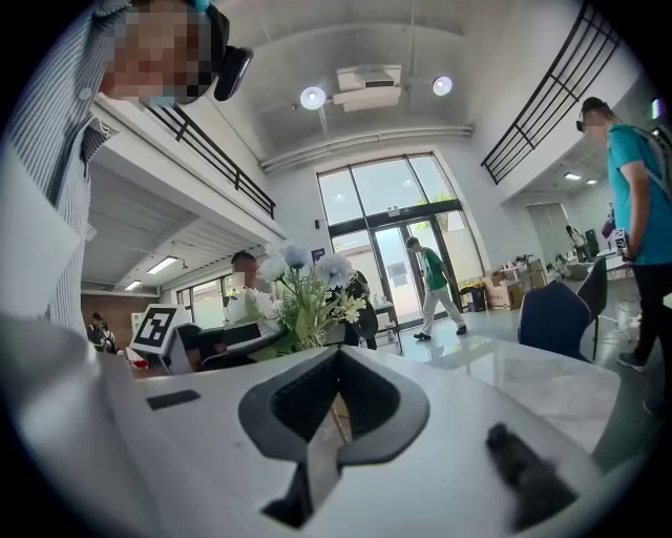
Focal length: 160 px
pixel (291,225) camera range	144 inches.
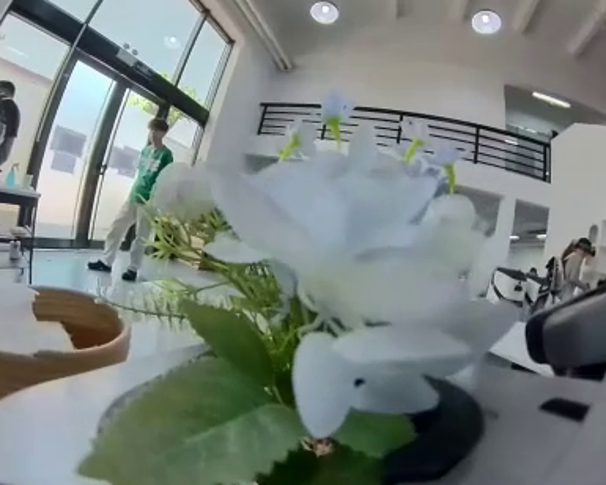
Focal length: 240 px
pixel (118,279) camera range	84 inches.
